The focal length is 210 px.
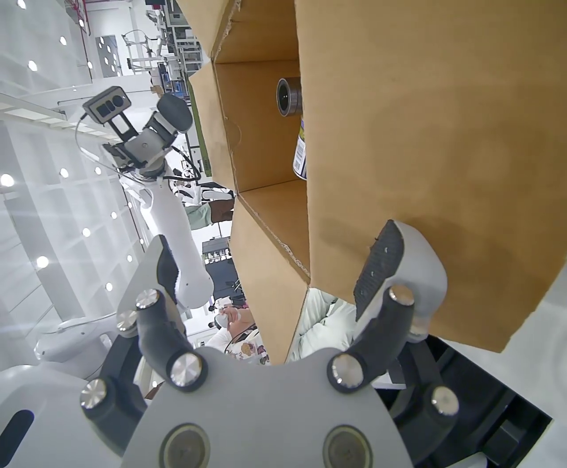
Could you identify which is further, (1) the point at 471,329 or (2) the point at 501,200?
(1) the point at 471,329

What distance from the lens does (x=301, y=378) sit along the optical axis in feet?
0.184

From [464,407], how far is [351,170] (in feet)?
2.195

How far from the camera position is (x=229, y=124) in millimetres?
377

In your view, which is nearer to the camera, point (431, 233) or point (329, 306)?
point (431, 233)

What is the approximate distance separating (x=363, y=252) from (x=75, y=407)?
1.338 ft

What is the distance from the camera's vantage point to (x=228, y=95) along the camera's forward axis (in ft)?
1.169

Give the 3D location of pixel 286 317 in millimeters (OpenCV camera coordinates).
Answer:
(11, 91, 211)

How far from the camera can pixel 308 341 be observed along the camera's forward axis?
87.5 centimetres

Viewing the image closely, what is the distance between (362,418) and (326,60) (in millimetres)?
141

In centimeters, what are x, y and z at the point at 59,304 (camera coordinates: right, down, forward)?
(-415.7, 148.8, 381.7)

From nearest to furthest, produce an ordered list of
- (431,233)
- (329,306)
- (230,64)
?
(431,233)
(230,64)
(329,306)

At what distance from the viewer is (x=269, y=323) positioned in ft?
0.817

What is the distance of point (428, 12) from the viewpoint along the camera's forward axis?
69mm

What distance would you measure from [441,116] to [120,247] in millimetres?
7276

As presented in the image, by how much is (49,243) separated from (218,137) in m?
5.578

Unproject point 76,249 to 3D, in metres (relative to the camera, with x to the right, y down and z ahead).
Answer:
(-4.395, 0.495, 4.491)

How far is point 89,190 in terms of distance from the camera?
516.3 centimetres

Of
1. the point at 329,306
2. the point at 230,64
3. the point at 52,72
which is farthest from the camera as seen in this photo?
the point at 52,72

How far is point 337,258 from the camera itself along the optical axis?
144mm

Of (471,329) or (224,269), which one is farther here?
(224,269)

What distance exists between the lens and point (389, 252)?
86 mm

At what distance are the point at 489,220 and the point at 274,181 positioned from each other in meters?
0.390
